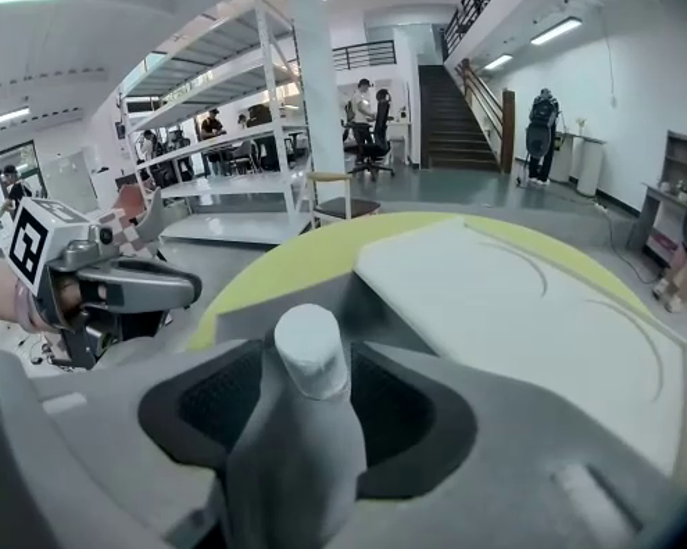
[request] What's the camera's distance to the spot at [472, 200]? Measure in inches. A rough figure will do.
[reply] ~69 in
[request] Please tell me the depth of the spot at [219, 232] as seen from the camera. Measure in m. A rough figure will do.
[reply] ~1.77 m
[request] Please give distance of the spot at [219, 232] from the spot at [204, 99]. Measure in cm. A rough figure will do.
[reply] ~126 cm
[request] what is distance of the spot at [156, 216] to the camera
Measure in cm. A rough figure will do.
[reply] ~89 cm
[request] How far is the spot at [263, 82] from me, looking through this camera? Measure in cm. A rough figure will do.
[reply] ~117 cm
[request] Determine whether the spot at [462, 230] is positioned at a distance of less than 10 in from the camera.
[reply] yes
